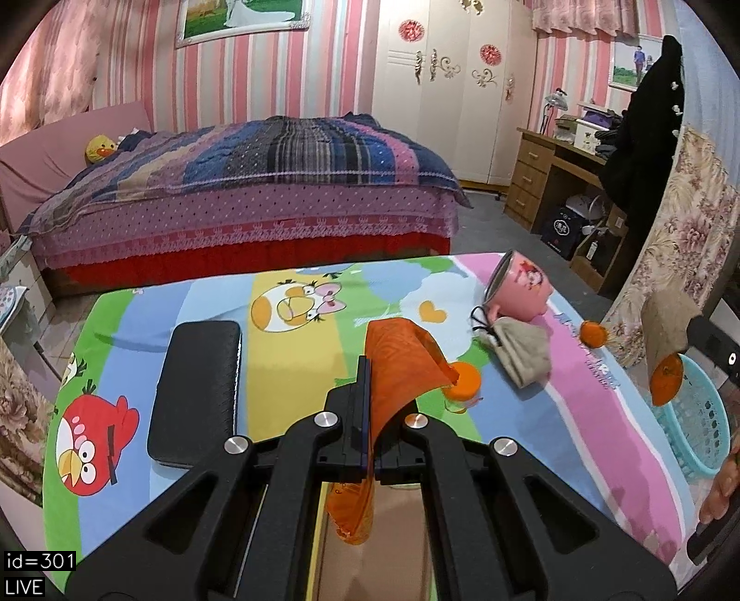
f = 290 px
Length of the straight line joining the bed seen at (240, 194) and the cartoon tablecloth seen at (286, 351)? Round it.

about 31 inches

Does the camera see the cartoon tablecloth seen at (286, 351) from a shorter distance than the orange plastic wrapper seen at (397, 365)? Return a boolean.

false

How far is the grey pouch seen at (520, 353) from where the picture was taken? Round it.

about 10 inches

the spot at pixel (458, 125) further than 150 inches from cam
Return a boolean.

false

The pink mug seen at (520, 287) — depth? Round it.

about 11 inches

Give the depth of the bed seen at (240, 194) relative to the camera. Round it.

about 33 inches

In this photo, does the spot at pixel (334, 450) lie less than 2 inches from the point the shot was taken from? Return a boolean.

false

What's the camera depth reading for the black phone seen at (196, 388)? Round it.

about 8 inches

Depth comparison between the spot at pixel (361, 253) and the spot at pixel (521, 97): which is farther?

the spot at pixel (521, 97)

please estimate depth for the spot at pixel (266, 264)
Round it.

about 40 inches

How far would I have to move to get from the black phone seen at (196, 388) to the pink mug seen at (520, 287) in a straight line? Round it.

about 14 inches

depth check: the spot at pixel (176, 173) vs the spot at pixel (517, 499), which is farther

the spot at pixel (176, 173)

